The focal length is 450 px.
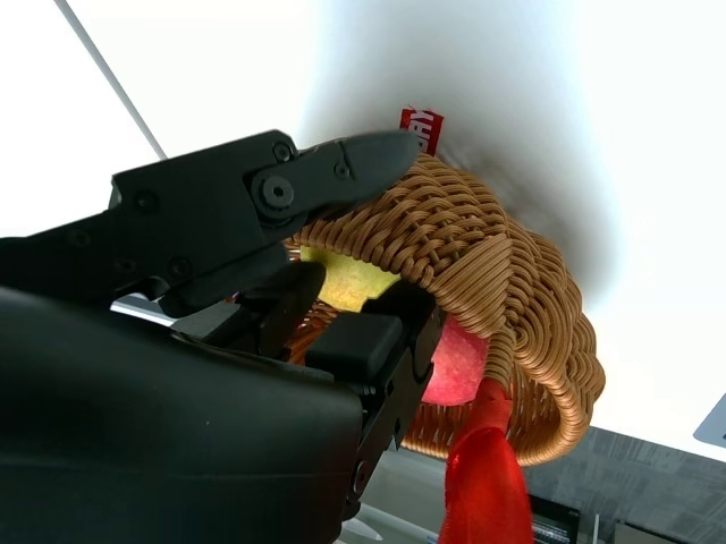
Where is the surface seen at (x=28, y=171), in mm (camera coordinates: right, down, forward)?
(-304, -94, 399)

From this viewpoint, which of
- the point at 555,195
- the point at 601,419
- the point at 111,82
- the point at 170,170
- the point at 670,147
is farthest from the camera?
the point at 601,419

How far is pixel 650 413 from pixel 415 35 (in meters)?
0.31

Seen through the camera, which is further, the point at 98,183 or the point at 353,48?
the point at 98,183

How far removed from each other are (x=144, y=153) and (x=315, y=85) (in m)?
0.16

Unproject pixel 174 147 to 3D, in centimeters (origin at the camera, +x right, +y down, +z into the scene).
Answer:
(-12.8, -8.5, 29.6)

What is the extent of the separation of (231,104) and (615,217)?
0.21 meters

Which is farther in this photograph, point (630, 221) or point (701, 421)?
point (701, 421)

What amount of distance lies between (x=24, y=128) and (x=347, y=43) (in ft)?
0.99

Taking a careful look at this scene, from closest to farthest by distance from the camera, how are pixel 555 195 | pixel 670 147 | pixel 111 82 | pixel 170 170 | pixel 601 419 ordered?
pixel 170 170
pixel 670 147
pixel 555 195
pixel 111 82
pixel 601 419

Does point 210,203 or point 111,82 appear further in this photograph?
point 111,82

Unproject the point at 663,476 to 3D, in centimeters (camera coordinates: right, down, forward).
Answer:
(105.6, 71.7, 157.3)

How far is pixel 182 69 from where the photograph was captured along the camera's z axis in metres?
0.24

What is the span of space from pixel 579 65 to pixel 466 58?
0.139 ft

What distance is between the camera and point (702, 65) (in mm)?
151

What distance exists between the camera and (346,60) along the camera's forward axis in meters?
0.20

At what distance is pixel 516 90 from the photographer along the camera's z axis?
0.596 feet

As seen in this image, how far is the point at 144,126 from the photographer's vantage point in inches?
11.41

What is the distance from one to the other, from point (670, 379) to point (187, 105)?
346 millimetres

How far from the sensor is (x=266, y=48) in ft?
0.69

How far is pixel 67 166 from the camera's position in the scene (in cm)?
36.6

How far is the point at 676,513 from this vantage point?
1.77 meters

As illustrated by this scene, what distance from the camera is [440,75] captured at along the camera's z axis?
0.620ft
